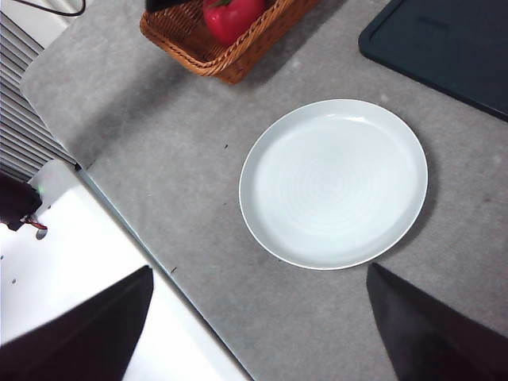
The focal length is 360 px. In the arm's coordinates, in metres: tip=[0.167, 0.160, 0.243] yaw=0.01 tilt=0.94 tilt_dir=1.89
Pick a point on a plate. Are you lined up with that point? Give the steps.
Plate: pixel (334, 176)
Spot straight below the gripper: (358, 343)
Gap right in the picture ≈ -0.003 m
Gap up in the picture ≈ 0.157 m
Picture right, in the arm's axes = (cos(yaw), sin(yaw)) = (cos(0.01), sin(0.01)) = (1.000, 0.010)
Picture up, in the arm's axes = (-sin(yaw), cos(yaw)) = (-0.010, 1.000)
Move = gap right * picture right + gap up * picture up = -0.003 * (1.000, 0.010) + 0.157 * (-0.010, 1.000) = (-0.005, 0.157) m
Target = tip + move = (0.167, 0.160) + (-0.005, 0.157) = (0.162, 0.317) m
Distance to move = sqrt((-0.005)^2 + 0.157^2) = 0.157 m
Lined up (within 0.02 m)? 0.157 >= 0.02, so no
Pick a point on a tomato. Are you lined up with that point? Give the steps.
Tomato: pixel (228, 17)
Spot straight below the gripper: (358, 343)
Gap right in the picture ≈ -0.101 m
Gap up in the picture ≈ 0.362 m
Picture right, in the arm's axes = (cos(yaw), sin(yaw)) = (cos(0.01), sin(0.01)) = (1.000, 0.010)
Picture up, in the arm's axes = (-sin(yaw), cos(yaw)) = (-0.010, 1.000)
Move = gap right * picture right + gap up * picture up = -0.101 * (1.000, 0.010) + 0.362 * (-0.010, 1.000) = (-0.105, 0.361) m
Target = tip + move = (0.167, 0.160) + (-0.105, 0.361) = (0.062, 0.521) m
Distance to move = sqrt((-0.105)^2 + 0.361^2) = 0.376 m
Lined up (within 0.02 m)? 0.376 >= 0.02, so no
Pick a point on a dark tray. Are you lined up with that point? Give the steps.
Dark tray: pixel (448, 44)
Spot straight below the gripper: (358, 343)
Gap right in the picture ≈ 0.131 m
Gap up in the picture ≈ 0.290 m
Picture right, in the arm's axes = (cos(yaw), sin(yaw)) = (cos(0.01), sin(0.01)) = (1.000, 0.010)
Picture up, in the arm's axes = (-sin(yaw), cos(yaw)) = (-0.010, 1.000)
Move = gap right * picture right + gap up * picture up = 0.131 * (1.000, 0.010) + 0.290 * (-0.010, 1.000) = (0.128, 0.291) m
Target = tip + move = (0.167, 0.160) + (0.128, 0.291) = (0.295, 0.451) m
Distance to move = sqrt(0.128^2 + 0.291^2) = 0.318 m
Lined up (within 0.02 m)? 0.318 >= 0.02, so no
